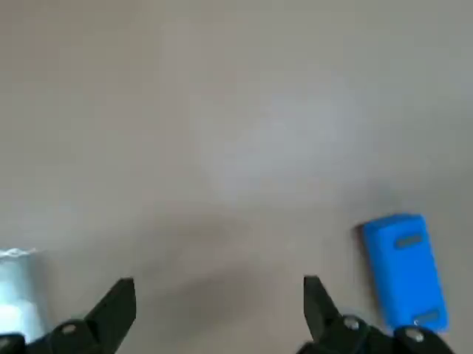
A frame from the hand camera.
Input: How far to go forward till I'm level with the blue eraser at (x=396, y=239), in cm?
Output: 11.7 cm
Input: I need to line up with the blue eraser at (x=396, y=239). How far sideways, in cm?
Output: Right: 16.1 cm
